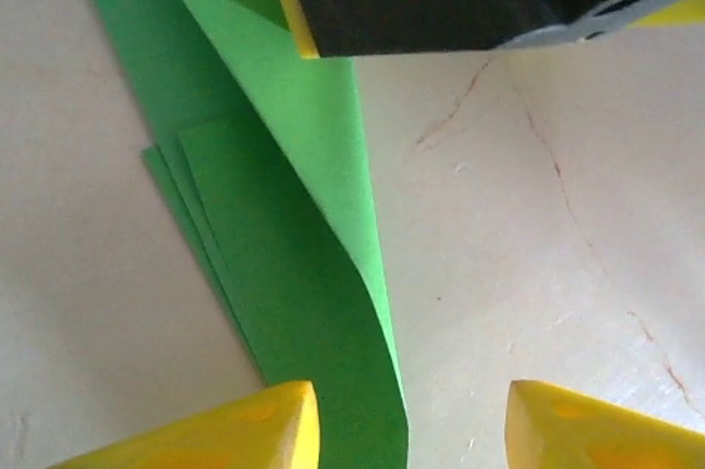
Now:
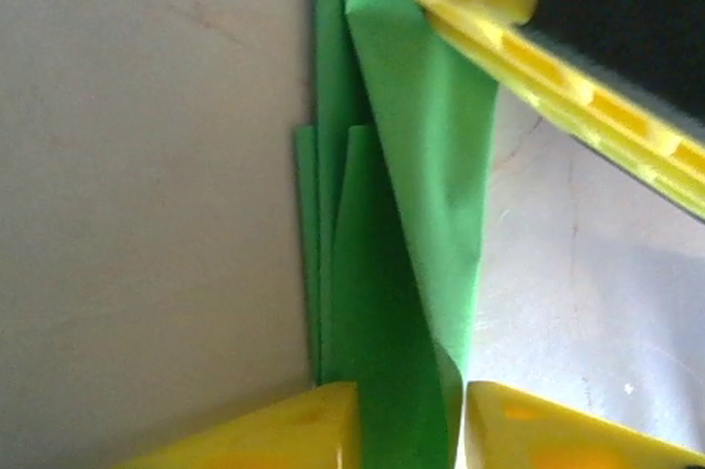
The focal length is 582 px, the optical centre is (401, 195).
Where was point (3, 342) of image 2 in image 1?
[52, 297]
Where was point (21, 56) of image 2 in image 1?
[30, 124]
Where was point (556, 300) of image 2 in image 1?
[560, 238]
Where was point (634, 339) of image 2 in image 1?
[698, 271]
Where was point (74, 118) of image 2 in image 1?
[69, 154]
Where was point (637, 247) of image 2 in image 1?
[660, 177]
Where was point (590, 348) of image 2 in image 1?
[630, 283]
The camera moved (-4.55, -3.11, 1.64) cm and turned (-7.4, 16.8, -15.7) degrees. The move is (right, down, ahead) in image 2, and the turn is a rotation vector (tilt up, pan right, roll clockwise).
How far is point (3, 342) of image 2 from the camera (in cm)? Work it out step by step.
Same point in image 1: (52, 297)
Lens distortion: small
Without the rotation = (52, 297) rotated by (7.4, -16.8, 15.7) degrees = (-245, 87)
Shift in y = 87 - 342 = -255 px
Pixels from centre = 87 - 195 = -108 px
Depth = (focal length * move down - pixels from centre * move ahead) / shift = (582 * (-3.11) - (-108) * 1.64) / (-255) = (-1810.02 - (-177.12)) / (-255) = -1632.9 / (-255) = 6.4 cm
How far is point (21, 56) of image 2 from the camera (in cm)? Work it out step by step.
Same point in image 1: (30, 124)
Lens distortion: small
Without the rotation = (30, 124) rotated by (7.4, -16.8, 15.7) degrees = (-238, -147)
Shift in x = -238 - 21 = -259 px
Pixels from centre = -238 - 401 = -639 px
Depth = (focal length * move right - pixels from centre * move ahead) / shift = (582 * (-4.55) - (-639) * 1.64) / (-259) = (-2648.1 - (-1047.96)) / (-259) = -1600.14 / (-259) = 6.2 cm
